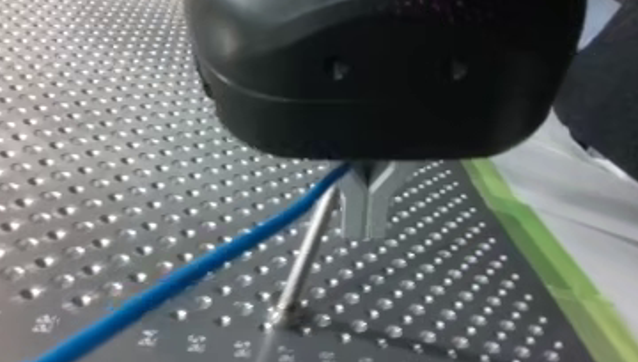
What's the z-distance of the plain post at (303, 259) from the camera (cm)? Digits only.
24.3

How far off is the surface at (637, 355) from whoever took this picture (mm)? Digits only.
334

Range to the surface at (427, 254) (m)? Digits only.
0.354

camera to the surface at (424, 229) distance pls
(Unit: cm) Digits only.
38.1

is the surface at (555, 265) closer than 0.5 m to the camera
yes

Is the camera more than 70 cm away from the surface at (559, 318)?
no

